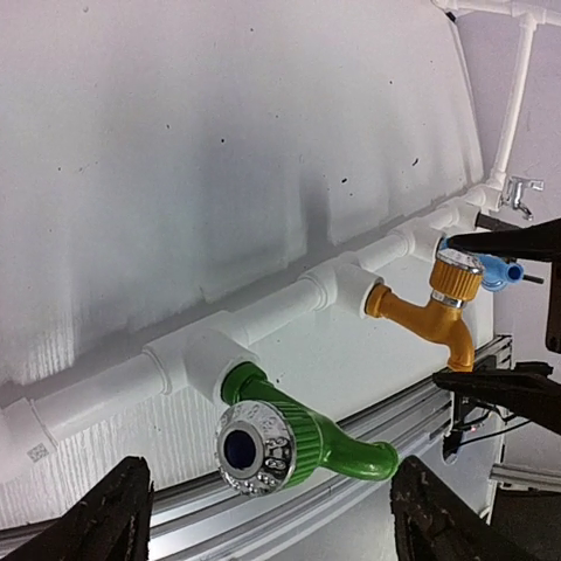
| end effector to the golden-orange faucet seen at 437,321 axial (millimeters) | 169 |
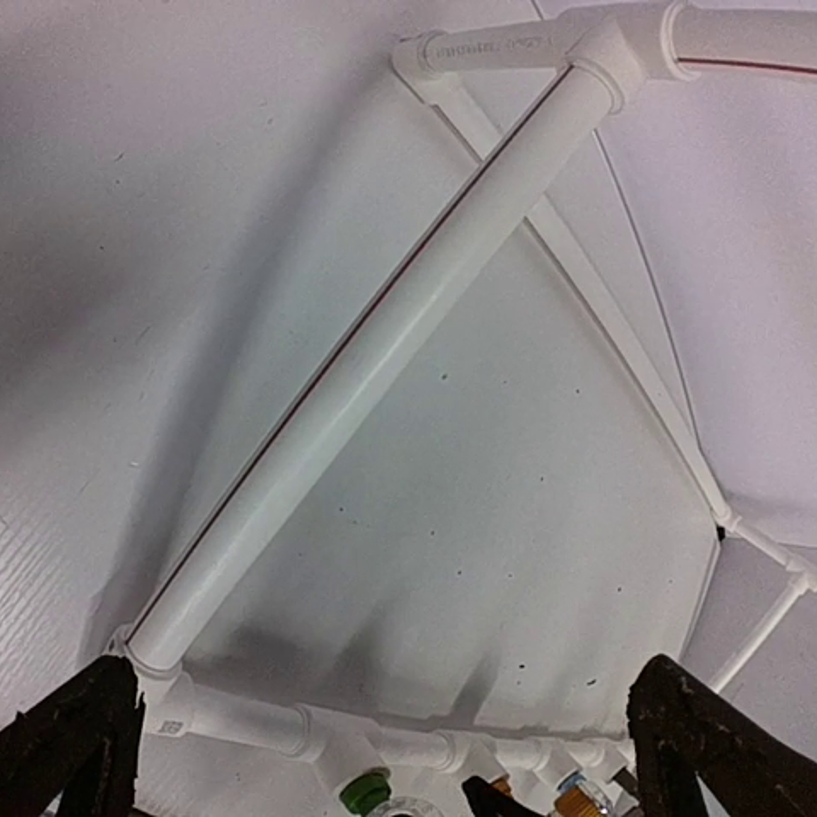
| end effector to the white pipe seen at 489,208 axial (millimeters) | 143 |
